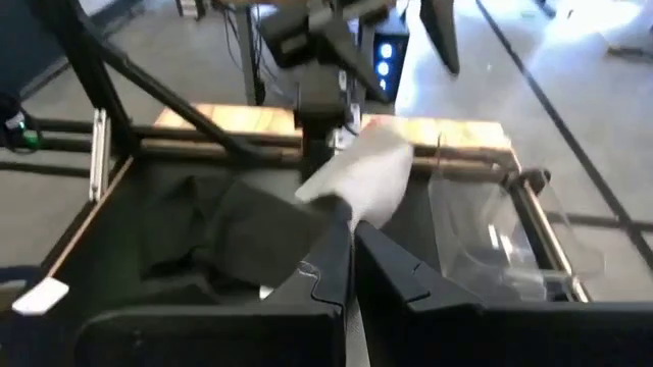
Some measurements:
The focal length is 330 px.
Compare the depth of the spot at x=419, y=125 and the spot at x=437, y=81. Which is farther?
spot at x=437, y=81

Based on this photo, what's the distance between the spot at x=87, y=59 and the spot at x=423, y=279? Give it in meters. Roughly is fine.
0.60

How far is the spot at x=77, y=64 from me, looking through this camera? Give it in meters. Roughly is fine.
0.50

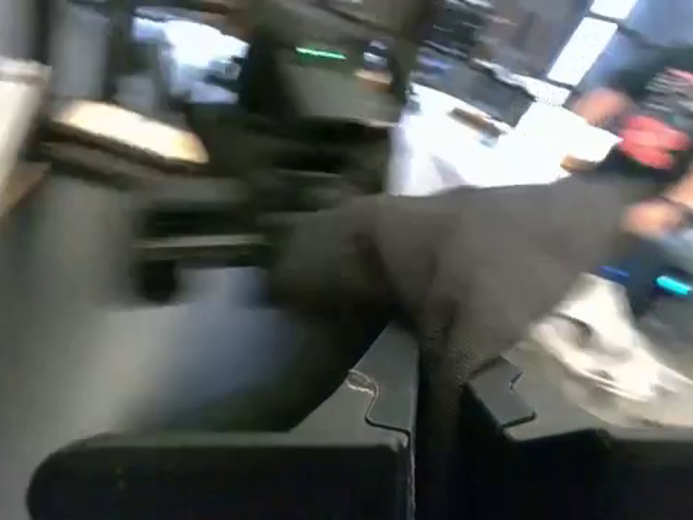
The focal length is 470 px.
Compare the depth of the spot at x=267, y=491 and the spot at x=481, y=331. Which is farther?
spot at x=481, y=331

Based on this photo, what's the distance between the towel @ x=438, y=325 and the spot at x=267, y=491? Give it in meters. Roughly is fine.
0.06

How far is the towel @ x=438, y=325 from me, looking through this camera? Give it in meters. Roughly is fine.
0.09

